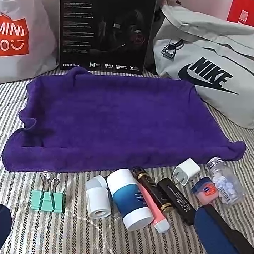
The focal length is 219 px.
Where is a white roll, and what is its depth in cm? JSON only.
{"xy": [98, 199], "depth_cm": 26.1}
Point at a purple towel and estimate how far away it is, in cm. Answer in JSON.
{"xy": [110, 120], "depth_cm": 39.2}
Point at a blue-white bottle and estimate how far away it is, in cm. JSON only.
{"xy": [130, 199], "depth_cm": 25.4}
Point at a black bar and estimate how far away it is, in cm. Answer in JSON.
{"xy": [178, 199], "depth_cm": 28.2}
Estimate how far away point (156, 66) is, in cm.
52.4
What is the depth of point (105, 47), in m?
0.48
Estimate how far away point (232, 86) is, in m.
0.39
